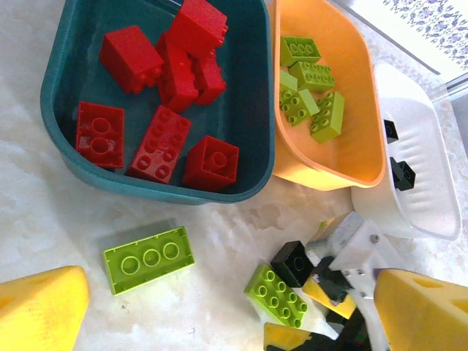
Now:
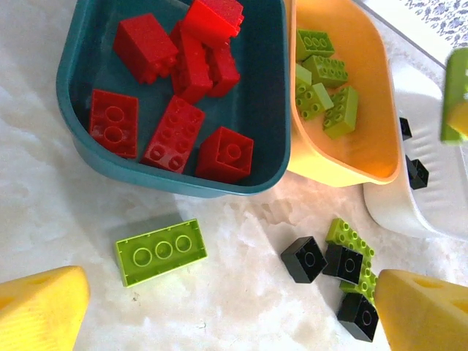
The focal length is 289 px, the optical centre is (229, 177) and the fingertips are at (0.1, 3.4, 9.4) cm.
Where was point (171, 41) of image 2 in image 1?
[156, 52]
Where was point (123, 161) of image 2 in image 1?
[109, 174]
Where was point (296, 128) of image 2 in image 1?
[280, 135]
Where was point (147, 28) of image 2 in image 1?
[132, 40]
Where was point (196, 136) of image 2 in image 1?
[182, 145]
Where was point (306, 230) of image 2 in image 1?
[294, 234]
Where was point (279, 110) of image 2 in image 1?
[264, 117]
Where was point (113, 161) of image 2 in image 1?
[99, 174]
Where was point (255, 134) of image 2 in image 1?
[240, 142]
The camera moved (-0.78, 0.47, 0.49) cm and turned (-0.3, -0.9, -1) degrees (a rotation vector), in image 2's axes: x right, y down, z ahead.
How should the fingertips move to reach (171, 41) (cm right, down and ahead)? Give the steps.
In image 1: (156, 52)
Lens distortion: small
With the camera's turn undone = (156, 52) rotated by (0.3, 0.9, 1) degrees = (163, 49)
Disparity in x = 163 - 171 = -8 px, too small to triangulate
Depth ~ 23.8 cm
Right of the camera ~ -4.8 cm
Down from the camera ~ -11.4 cm
Offset = (right, down, depth) - fingertips = (-4.8, -11.4, 23.8) - (0.1, 3.4, 9.4) = (-4.9, -14.8, 14.4) cm
Between the fingers? no
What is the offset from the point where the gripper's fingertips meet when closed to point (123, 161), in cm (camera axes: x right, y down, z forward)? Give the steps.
In image 1: (109, 174)
Lens distortion: small
With the camera's turn undone = (109, 174) rotated by (0.3, 0.9, 1) degrees = (114, 170)
Disparity in x = 114 - 123 = -9 px, too small to triangulate
Depth ~ 15.7 cm
Right of the camera = (x - centre x) * depth / focal length = (123 - 229) * 15.7 / 289 = -5.8 cm
Down from the camera = (y - centre y) * depth / focal length = (161 - 177) * 15.7 / 289 = -0.9 cm
Offset = (right, down, depth) - fingertips = (-5.8, -0.9, 15.7) - (0.1, 3.4, 9.4) = (-5.9, -4.3, 6.3) cm
Between the fingers? no
